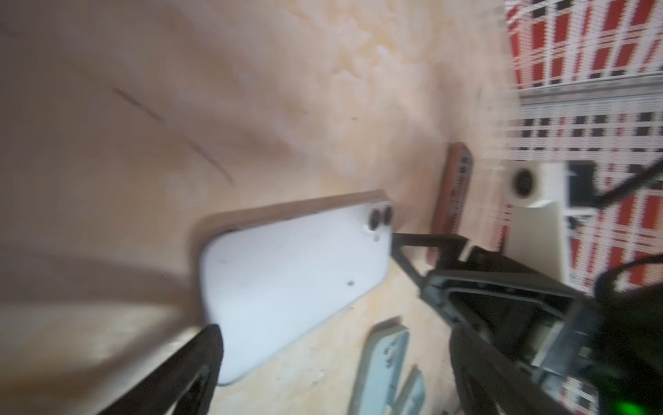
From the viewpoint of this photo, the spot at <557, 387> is 137 mm away.
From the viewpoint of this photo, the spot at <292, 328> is 139 mm away.
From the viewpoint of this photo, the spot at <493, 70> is 383 mm away.
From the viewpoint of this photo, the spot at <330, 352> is 176 mm away.
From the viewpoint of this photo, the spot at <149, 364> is 91 mm away.
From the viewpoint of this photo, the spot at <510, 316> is 141 mm away.
